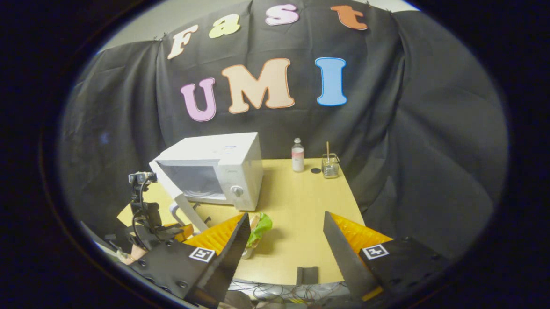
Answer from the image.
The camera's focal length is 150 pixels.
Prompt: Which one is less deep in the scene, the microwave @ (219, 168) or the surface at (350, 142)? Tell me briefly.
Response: Of the microwave @ (219, 168) and the surface at (350, 142), the shallower in depth is the microwave @ (219, 168).

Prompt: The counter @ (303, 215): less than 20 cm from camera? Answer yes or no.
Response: no

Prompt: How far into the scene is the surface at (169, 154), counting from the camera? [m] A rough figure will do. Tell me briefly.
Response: The surface at (169, 154) lies at roughly 0.53 m from the camera.

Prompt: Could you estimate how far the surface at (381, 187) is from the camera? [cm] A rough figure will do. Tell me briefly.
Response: The camera is separated from the surface at (381, 187) by 85 cm.

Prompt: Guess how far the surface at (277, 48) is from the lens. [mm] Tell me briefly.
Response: The surface at (277, 48) is at a depth of 571 mm.

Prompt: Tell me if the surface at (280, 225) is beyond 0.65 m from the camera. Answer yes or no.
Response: no

